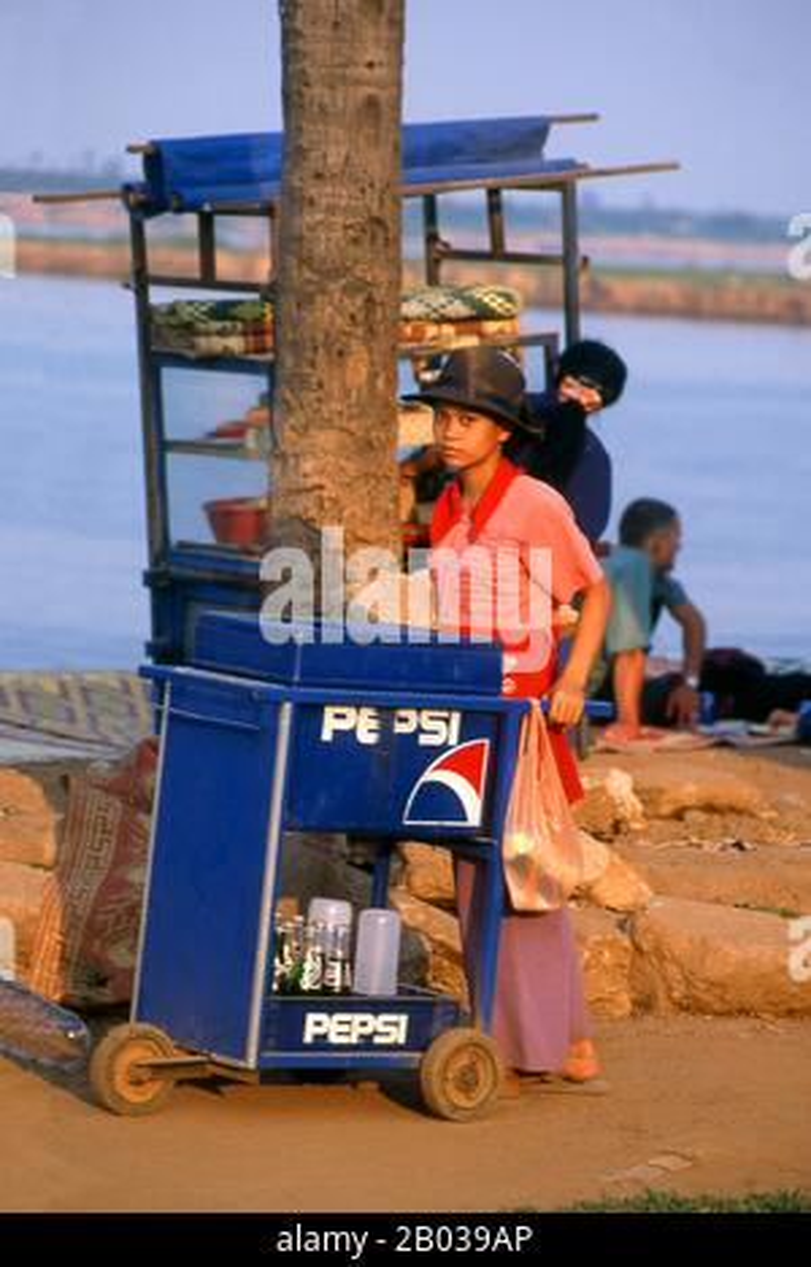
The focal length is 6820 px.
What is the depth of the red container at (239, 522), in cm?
2628.7
